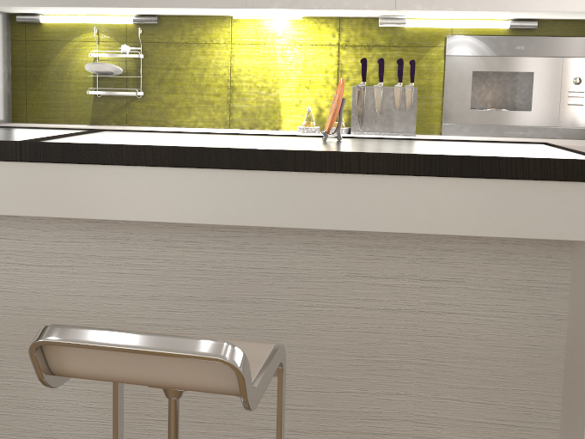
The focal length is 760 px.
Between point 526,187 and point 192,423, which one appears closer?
point 526,187

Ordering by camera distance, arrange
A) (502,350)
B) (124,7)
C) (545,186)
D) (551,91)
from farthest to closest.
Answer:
(551,91) → (124,7) → (502,350) → (545,186)

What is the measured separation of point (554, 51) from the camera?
3520 mm

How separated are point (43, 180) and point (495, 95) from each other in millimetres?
2328

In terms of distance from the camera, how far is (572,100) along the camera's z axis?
11.7 ft

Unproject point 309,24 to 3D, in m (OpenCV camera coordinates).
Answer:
(0.08, -0.93, 3.60)

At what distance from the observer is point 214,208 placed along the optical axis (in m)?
1.92

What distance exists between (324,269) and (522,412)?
67 cm

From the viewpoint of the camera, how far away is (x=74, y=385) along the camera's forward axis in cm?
225

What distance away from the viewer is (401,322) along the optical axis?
2.15 metres

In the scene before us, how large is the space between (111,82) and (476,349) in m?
2.35

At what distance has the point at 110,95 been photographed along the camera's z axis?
3.73m

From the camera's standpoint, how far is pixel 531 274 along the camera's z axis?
2096 mm

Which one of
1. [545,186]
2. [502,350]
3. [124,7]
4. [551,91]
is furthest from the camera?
[551,91]

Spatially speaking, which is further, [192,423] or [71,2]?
[71,2]

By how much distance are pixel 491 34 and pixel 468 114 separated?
0.38 metres

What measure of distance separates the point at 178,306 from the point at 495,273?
886mm

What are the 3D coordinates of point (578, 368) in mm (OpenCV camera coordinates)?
(727, 377, 2003)

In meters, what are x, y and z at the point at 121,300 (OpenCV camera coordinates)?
(-0.49, 0.23, 2.20)

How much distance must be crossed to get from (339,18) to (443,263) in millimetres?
1831

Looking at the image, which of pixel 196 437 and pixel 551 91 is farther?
pixel 551 91

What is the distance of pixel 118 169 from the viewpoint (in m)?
1.92

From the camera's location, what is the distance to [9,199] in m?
1.96
